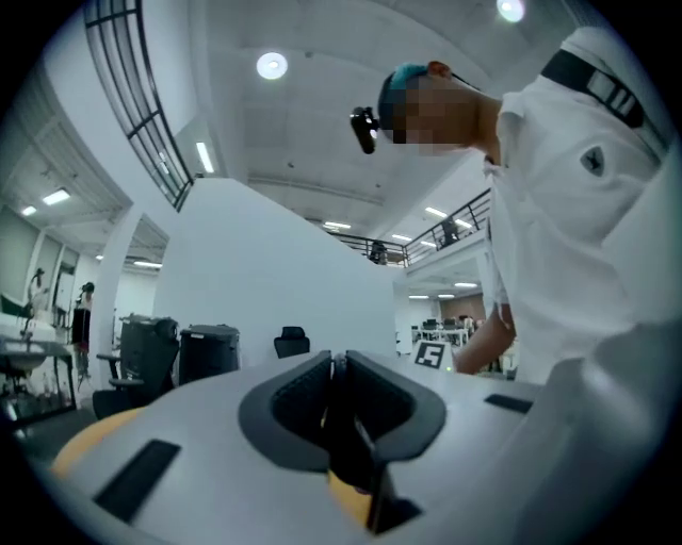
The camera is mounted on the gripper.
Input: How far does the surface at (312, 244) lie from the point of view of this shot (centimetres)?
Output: 259.8
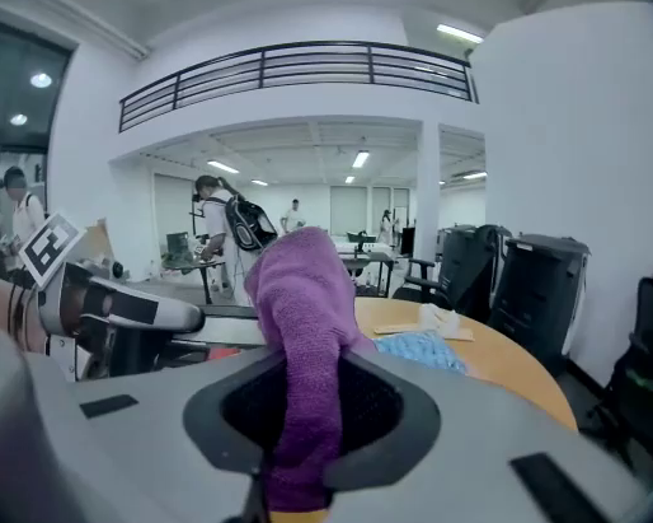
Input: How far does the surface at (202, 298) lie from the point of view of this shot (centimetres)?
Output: 255.8
